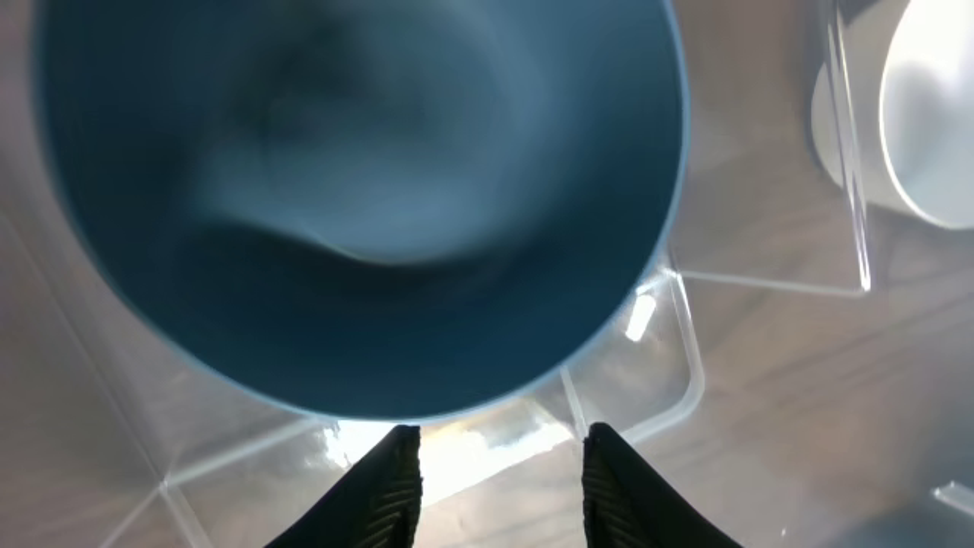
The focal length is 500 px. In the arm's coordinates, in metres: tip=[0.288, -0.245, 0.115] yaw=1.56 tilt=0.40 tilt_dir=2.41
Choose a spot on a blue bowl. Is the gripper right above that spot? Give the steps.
Blue bowl: at (367, 175)
Spot straight below the gripper: (410, 309)
Gap right in the picture ~ -0.017 m
Gap up in the picture ~ 0.056 m
Picture right, in the arm's axes = (cos(yaw), sin(yaw)) = (cos(1.56), sin(1.56)) = (0.011, 1.000)
Picture up, in the arm's axes = (-sin(yaw), cos(yaw)) = (-1.000, 0.011)
Move = gap right * picture right + gap up * picture up = -0.017 * (0.011, 1.000) + 0.056 * (-1.000, 0.011) = (-0.056, -0.016) m
Goal = tip + move = (0.288, -0.245) + (-0.056, -0.016) = (0.232, -0.261) m
Length of the move = sqrt((-0.056)**2 + (-0.016)**2) = 0.058 m
Lined up (within 0.02 m)? 0.058 >= 0.02, so no
